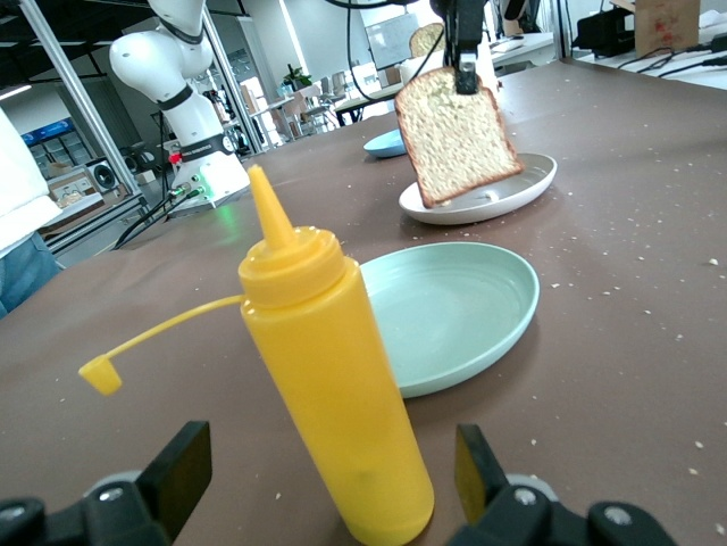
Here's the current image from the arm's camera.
The spot at (631, 358) vs the spot at (38, 333): is the first one farther from the camera? Answer: no
Could you work out the distance between the spot at (524, 126) and the spot at (201, 449)? Use mm. Answer: My estimate is 850 mm.
The spot at (524, 126) — depth? Use mm. Answer: The camera is 837 mm from the spot at (524, 126).
Say whether the spot at (201, 449) is located less than 97 mm from the camera that shot this. Answer: no
From the camera's viewpoint, is the spot at (223, 428) closer in than the spot at (69, 278)? Answer: yes
